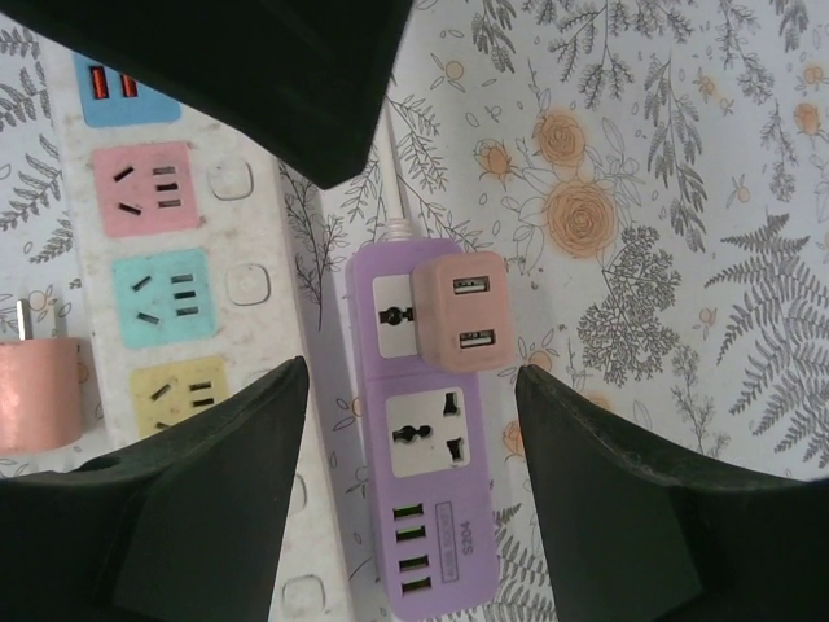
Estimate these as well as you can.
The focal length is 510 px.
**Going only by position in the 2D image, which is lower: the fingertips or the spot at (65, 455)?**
the spot at (65, 455)

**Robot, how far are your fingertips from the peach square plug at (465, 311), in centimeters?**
3.3

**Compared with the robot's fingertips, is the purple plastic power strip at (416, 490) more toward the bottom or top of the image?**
bottom

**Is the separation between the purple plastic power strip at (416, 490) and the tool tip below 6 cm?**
nope

